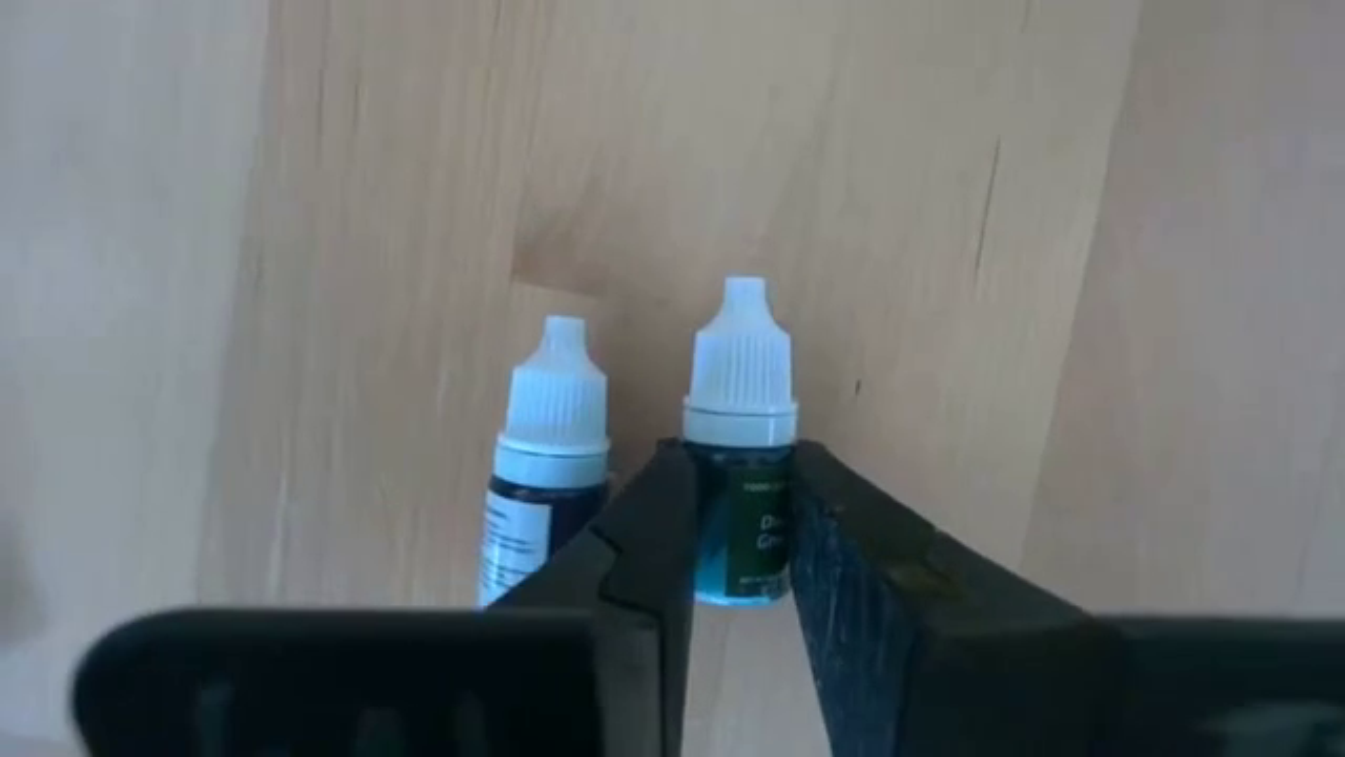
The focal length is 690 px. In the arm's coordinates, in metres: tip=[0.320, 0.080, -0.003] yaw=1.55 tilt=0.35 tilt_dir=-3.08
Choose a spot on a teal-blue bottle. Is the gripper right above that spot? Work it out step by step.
Teal-blue bottle: at (740, 474)
Going straight down, the gripper lands at: (735, 495)
Error right in the image ≈ 0.000 m
Error up in the image ≈ 0.005 m
Image right, in the arm's axes = (cos(yaw), sin(yaw)) = (cos(1.55), sin(1.55)) = (0.021, 1.000)
Image up, in the arm's axes = (-sin(yaw), cos(yaw)) = (-1.000, 0.021)
Move = error right * image right + error up * image up = 0.000 * (0.021, 1.000) + 0.005 * (-1.000, 0.021) = (-0.005, 0.000) m
New position = tip + move = (0.320, 0.080) + (-0.005, 0.000) = (0.315, 0.080) m
Length of the move = sqrt((-0.005)^2 + 0.000^2) = 0.005 m
Lined up (within 0.02 m)? 0.005 < 0.02, so yes
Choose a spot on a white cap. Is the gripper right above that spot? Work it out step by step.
White cap: at (545, 474)
Going straight down, the gripper lands at: (735, 495)
Error right in the image ≈ -0.028 m
Error up in the image ≈ 0.004 m
Image right, in the arm's axes = (cos(yaw), sin(yaw)) = (cos(1.55), sin(1.55)) = (0.021, 1.000)
Image up, in the arm's axes = (-sin(yaw), cos(yaw)) = (-1.000, 0.021)
Move = error right * image right + error up * image up = -0.028 * (0.021, 1.000) + 0.004 * (-1.000, 0.021) = (-0.005, -0.028) m
New position = tip + move = (0.320, 0.080) + (-0.005, -0.028) = (0.315, 0.052) m
Length of the move = sqrt((-0.005)^2 + (-0.028)^2) = 0.028 m
Lined up (within 0.02 m)? 0.028 >= 0.02, so no
